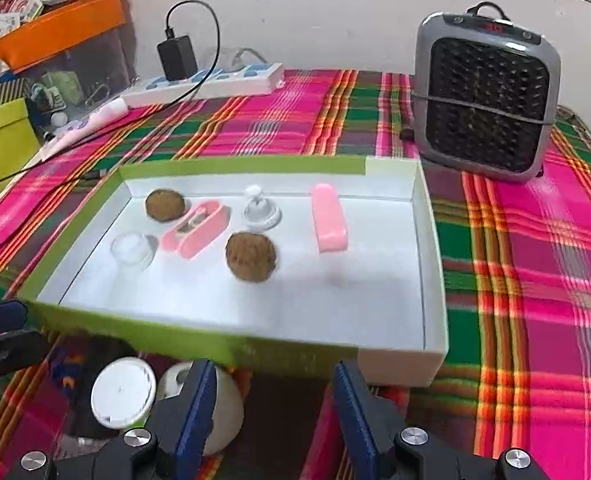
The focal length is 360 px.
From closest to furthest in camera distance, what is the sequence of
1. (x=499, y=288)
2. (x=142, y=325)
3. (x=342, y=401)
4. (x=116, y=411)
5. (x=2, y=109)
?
1. (x=342, y=401)
2. (x=116, y=411)
3. (x=142, y=325)
4. (x=499, y=288)
5. (x=2, y=109)

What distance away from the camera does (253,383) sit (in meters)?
0.163

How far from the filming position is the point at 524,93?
20.8 centimetres

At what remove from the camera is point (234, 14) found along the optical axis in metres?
0.542

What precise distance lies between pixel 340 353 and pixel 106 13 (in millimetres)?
672

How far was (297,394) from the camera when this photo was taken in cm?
15.7

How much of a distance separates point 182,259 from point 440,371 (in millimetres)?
173

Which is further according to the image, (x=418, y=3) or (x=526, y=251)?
(x=418, y=3)

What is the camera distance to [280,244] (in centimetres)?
23.1

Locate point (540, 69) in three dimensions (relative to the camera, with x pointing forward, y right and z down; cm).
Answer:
(19.0, 17.6, -12.7)

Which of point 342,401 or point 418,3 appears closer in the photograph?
point 342,401

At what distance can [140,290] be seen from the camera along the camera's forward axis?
214 millimetres

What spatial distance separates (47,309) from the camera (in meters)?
0.168

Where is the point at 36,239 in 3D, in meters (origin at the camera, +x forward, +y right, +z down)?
(0.277, -0.246, -0.007)

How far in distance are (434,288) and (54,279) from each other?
0.237 metres

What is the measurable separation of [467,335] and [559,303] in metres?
0.075

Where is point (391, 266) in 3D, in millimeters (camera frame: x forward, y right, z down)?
(210, 58, 15)

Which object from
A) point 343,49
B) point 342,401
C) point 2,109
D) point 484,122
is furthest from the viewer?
point 343,49

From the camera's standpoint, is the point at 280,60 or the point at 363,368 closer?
the point at 363,368

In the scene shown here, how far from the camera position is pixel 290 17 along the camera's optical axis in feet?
1.732

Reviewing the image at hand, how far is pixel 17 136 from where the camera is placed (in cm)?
41.2

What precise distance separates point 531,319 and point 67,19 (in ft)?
2.264

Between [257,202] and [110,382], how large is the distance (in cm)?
14.4
